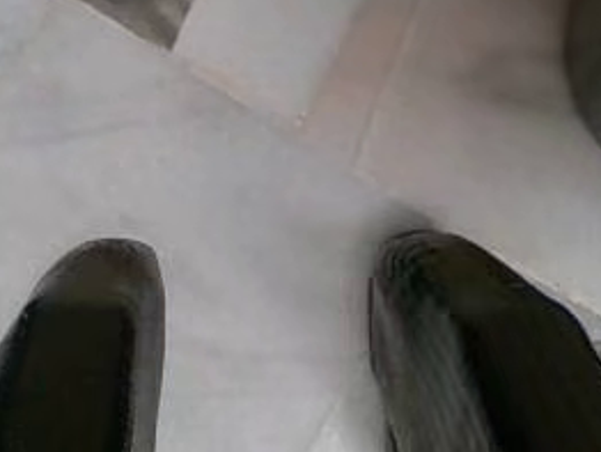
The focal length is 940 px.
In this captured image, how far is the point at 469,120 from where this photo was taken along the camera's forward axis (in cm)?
66.2

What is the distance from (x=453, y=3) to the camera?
66.7 cm

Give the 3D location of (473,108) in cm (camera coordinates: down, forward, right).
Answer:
(-8.2, 66.3, 11.9)

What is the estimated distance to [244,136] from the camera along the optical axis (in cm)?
66.6

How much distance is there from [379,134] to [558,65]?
0.13m

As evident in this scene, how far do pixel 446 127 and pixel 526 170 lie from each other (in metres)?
0.06

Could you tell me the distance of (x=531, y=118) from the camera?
2.168 feet

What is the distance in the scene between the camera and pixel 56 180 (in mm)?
674

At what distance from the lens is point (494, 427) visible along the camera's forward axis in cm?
6.9

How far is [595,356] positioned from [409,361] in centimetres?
2.0

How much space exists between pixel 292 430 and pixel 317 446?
0.79 inches

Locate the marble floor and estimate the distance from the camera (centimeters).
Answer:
[127,113], 67.2 centimeters

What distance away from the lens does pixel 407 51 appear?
0.67 m

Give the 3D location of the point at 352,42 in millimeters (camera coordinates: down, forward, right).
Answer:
(-131, 667, 36)

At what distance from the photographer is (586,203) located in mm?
655

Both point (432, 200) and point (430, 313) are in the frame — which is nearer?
point (430, 313)

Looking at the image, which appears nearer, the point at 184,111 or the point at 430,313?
the point at 430,313
